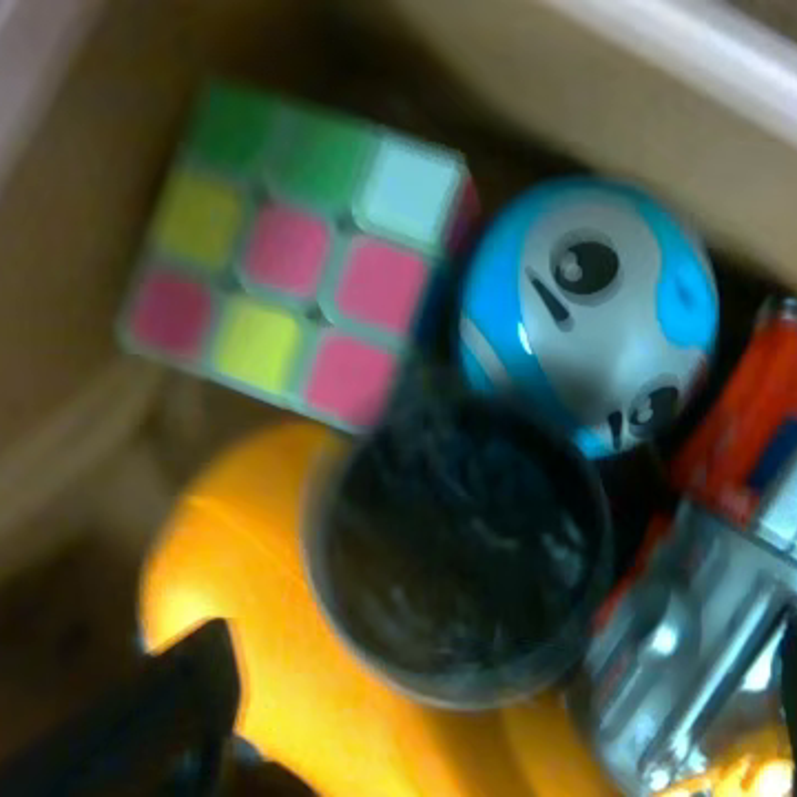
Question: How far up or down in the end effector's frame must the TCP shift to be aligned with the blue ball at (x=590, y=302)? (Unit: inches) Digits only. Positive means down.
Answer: -1.2

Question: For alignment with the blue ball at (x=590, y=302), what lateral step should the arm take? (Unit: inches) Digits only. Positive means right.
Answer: 0.8

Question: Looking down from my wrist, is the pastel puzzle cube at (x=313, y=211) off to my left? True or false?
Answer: True

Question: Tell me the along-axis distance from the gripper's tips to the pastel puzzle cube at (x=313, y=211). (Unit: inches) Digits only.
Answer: 3.0

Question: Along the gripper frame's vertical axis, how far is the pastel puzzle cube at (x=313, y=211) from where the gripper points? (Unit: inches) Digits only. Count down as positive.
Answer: -1.8

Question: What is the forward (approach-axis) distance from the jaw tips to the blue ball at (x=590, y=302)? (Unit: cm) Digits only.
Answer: 6.4

